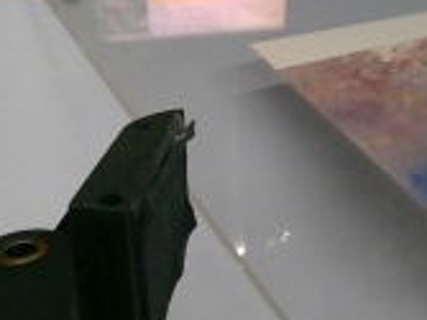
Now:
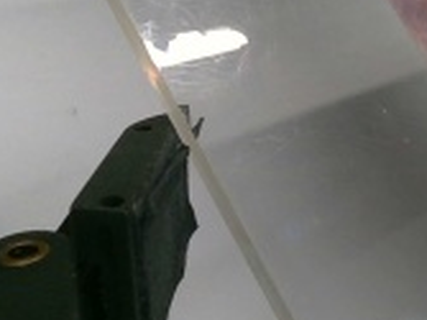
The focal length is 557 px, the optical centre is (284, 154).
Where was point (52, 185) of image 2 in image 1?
hidden
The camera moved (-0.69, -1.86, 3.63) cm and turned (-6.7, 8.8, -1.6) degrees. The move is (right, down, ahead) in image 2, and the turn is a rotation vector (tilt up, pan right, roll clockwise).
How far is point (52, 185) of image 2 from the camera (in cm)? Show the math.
Same point in image 1: hidden, so can't triangulate
Depth by eye ~ 17.0 cm
